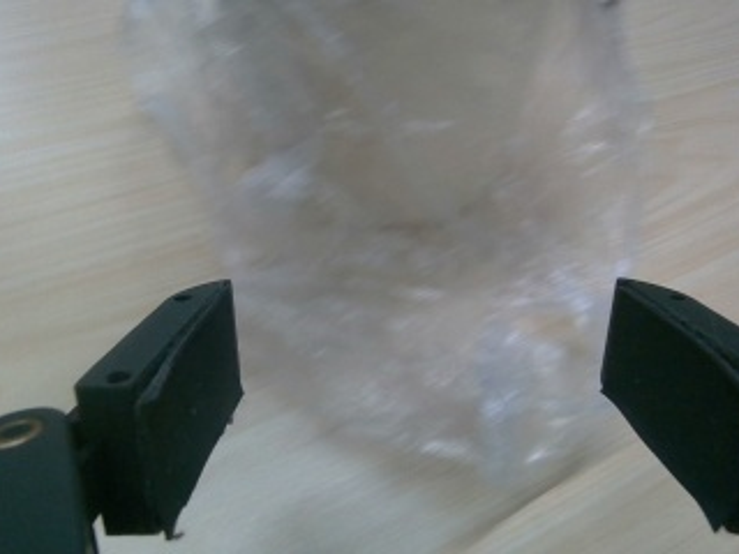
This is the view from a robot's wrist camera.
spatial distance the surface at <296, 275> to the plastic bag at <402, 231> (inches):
2.0
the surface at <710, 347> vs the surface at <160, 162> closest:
surface at <710, 347>
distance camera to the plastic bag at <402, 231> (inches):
8.5
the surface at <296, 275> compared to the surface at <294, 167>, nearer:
surface at <296, 275>
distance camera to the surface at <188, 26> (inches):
11.8
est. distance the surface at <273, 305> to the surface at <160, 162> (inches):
4.2
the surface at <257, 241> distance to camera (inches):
8.4
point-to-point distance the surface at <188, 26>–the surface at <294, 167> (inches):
5.4
